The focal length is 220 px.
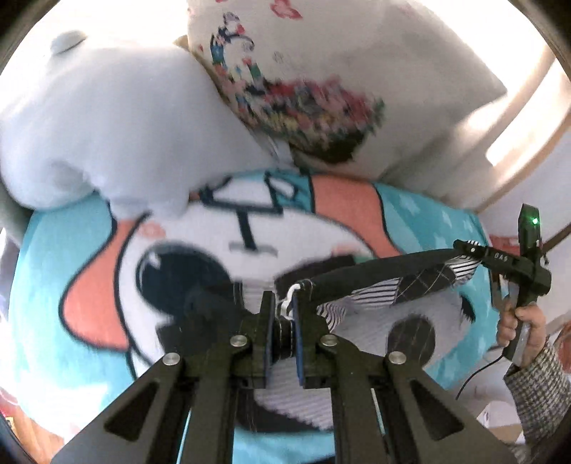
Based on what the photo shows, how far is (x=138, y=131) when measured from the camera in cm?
14.2

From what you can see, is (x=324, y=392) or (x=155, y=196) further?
(x=155, y=196)

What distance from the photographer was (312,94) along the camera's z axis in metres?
0.164

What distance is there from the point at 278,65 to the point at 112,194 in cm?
21.3

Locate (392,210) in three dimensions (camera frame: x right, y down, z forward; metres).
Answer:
(0.188, -0.051, 0.351)

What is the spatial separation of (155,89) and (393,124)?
0.233 m

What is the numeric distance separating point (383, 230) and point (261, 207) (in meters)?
0.193

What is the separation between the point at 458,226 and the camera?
0.434 meters

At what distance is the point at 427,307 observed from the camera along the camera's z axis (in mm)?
263

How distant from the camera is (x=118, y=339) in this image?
0.491 ft

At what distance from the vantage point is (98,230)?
18.9 centimetres

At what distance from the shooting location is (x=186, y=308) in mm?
191

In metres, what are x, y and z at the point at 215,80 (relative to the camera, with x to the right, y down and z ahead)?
(-0.072, -0.164, 0.175)

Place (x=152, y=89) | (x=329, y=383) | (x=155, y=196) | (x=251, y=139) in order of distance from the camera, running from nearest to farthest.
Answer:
(x=329, y=383) < (x=152, y=89) < (x=155, y=196) < (x=251, y=139)

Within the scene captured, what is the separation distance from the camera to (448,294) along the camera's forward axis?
28.6 cm

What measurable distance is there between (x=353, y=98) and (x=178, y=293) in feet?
0.814

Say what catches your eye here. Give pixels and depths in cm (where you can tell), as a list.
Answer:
- cartoon-print blanket [89, 250]
- printed cushion [303, 89]: 15.9 cm
- striped pants [375, 292]
- white pillow [89, 124]

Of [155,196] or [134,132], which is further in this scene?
[155,196]
